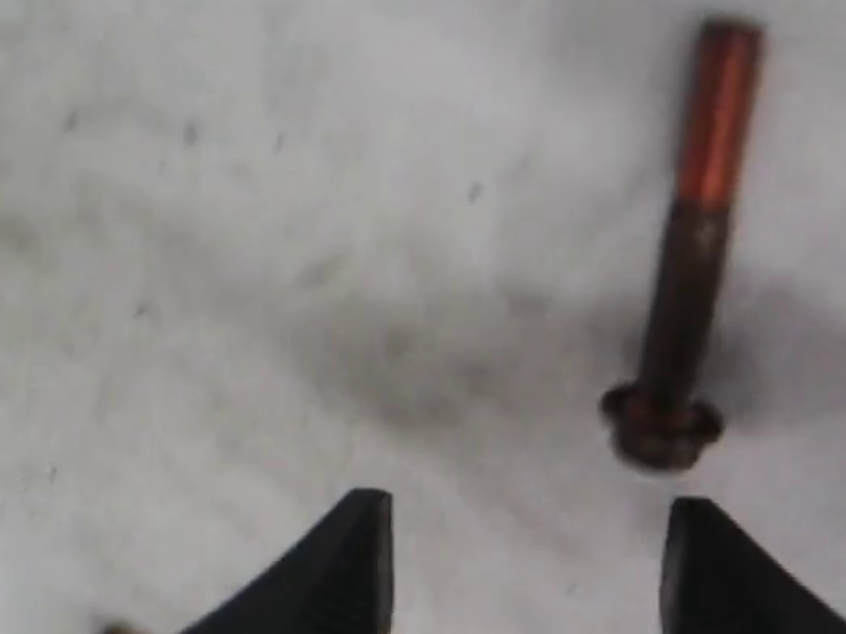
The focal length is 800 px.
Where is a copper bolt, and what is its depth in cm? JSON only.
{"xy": [665, 427], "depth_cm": 13.5}
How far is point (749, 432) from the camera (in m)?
0.141
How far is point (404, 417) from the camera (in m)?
0.176
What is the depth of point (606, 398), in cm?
14.6
